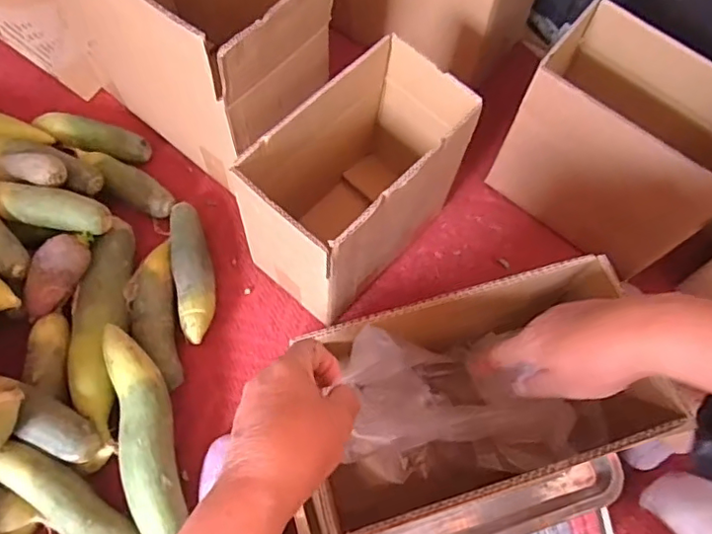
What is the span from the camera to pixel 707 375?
304 millimetres

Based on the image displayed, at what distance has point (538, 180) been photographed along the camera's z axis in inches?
31.78

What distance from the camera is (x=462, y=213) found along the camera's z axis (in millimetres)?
894

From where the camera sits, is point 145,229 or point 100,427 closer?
point 100,427

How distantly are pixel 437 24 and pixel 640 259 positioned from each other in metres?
0.45

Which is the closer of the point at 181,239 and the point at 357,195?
the point at 181,239

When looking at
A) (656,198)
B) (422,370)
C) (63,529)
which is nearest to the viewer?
(422,370)

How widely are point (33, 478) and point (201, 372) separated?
0.22 meters

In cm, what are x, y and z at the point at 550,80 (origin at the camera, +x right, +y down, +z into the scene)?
(22.3, -21.4, 66.1)

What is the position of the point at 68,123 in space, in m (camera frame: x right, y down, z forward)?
(-0.439, -0.219, 0.869)

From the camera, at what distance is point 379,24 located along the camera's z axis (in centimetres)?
92.1

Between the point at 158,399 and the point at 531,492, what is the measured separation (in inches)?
17.54

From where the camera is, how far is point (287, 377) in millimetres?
326

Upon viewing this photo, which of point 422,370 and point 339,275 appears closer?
point 422,370

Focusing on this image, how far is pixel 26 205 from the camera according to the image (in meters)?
0.74

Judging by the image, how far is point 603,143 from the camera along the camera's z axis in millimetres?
681

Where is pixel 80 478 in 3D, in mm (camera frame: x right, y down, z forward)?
(-325, 248, 668)

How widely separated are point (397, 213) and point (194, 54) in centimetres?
27.1

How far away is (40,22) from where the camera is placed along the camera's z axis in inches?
37.52

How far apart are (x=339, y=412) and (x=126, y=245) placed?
566 millimetres

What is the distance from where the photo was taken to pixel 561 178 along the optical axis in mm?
778

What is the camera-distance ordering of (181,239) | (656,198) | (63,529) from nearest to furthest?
(63,529) < (656,198) < (181,239)

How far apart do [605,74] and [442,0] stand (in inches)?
9.77
